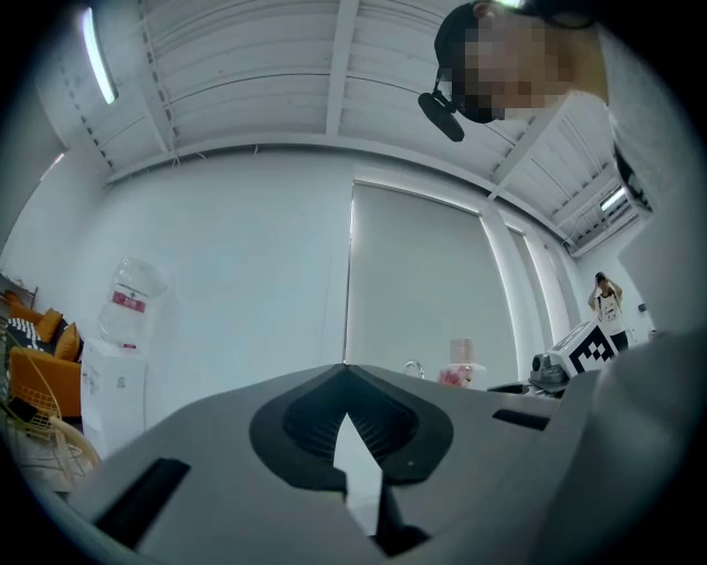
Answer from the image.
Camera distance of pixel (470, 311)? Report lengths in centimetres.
About 109.7 centimetres

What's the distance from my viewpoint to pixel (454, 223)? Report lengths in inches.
About 58.2 inches

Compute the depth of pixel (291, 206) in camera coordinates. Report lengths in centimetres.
About 103.6 centimetres

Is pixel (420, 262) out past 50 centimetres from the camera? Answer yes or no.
Yes

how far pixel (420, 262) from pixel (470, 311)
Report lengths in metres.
About 0.546 metres

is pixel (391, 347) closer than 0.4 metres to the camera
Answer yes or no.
No

